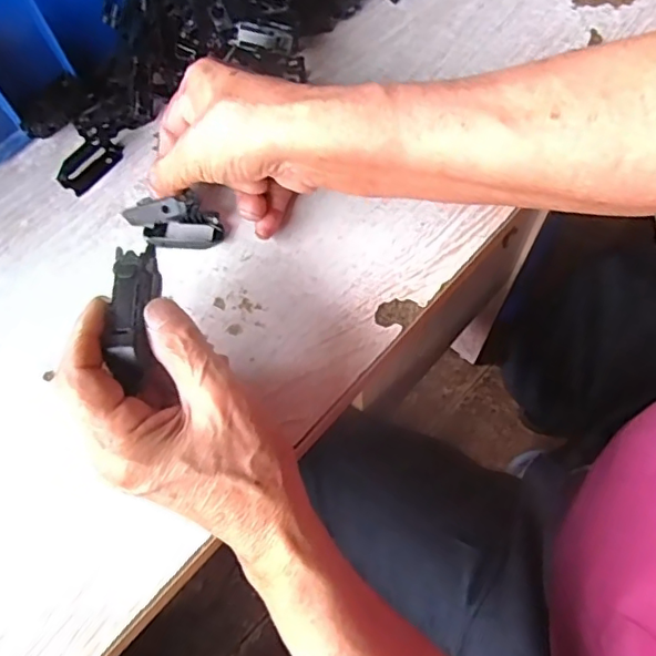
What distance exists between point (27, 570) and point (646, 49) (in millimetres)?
388

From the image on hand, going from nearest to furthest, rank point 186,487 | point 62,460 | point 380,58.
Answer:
1. point 186,487
2. point 62,460
3. point 380,58

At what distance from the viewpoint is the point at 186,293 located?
38.1 cm

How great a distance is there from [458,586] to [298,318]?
0.25 meters

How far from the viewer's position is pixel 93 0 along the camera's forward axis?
417 millimetres

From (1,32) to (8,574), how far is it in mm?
326

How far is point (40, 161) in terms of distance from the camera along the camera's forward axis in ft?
1.40

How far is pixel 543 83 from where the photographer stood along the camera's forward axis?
278mm

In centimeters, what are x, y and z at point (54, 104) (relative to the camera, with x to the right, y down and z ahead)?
(-18.8, -15.3, 42.6)

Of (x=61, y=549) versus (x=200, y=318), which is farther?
(x=200, y=318)

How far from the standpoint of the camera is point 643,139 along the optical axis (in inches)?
10.42

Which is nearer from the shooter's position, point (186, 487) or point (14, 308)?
point (186, 487)

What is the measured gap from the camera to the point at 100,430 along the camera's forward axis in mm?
267

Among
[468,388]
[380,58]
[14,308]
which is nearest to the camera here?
[14,308]

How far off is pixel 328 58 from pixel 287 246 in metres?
0.16

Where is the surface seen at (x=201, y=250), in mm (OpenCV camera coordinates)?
(-80, -49, 391)

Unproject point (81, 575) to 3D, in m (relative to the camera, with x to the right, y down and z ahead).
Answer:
(-0.130, 0.130, 0.326)

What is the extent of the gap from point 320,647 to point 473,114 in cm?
25.2

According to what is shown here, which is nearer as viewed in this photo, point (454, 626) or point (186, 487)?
point (186, 487)

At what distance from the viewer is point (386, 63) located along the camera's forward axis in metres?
0.44

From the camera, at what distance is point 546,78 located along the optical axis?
0.28 m

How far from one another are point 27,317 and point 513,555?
0.38 metres

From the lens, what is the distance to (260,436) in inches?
11.10
